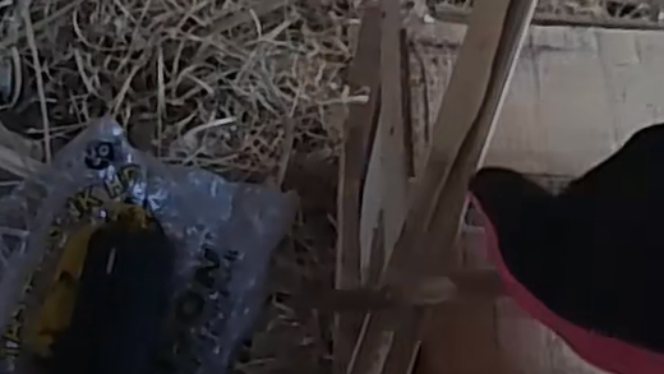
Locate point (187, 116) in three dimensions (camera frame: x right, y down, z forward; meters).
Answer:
(-0.150, -0.072, 0.806)

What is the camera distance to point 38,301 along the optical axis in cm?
68.2

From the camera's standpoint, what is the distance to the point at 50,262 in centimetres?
69.5

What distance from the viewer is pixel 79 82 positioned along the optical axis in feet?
2.702

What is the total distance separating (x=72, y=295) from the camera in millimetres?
701

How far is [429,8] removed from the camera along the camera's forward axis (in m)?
0.446

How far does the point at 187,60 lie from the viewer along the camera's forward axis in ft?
2.690

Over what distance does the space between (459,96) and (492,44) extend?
0.097ft

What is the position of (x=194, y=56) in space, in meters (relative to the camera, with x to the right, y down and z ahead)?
(-0.145, -0.135, 0.821)

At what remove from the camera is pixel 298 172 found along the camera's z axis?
0.792 meters

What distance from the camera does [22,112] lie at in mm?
811

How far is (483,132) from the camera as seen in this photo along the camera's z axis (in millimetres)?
357

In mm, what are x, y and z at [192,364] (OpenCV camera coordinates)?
(-122, 153, 683)

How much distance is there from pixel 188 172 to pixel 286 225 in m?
0.104
